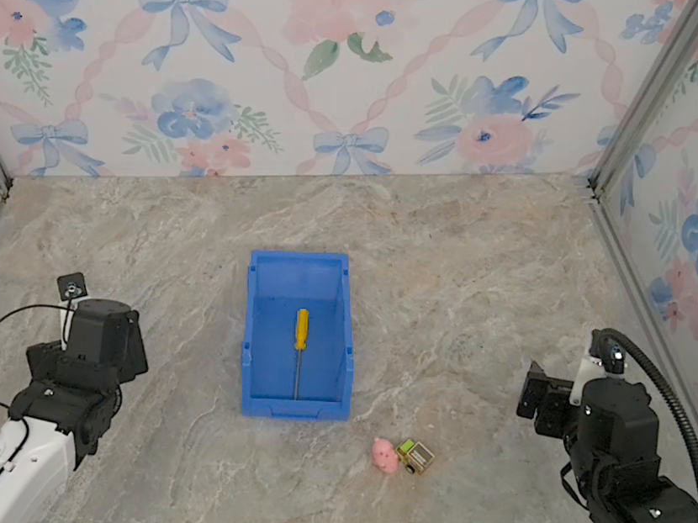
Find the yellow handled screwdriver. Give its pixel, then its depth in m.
(304, 320), 1.010 m
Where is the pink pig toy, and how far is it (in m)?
(383, 455), 0.861 m
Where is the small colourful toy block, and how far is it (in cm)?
(415, 458), 85.2 cm
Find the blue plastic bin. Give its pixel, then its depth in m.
(278, 381), 0.952 m
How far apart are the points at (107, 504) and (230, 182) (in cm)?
62.1
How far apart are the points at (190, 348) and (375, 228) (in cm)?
40.8
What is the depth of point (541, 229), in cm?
114.8
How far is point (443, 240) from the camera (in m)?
1.138
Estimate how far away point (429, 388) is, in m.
0.958
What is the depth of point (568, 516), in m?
0.841
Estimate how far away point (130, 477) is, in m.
0.874
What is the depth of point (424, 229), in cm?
115.2
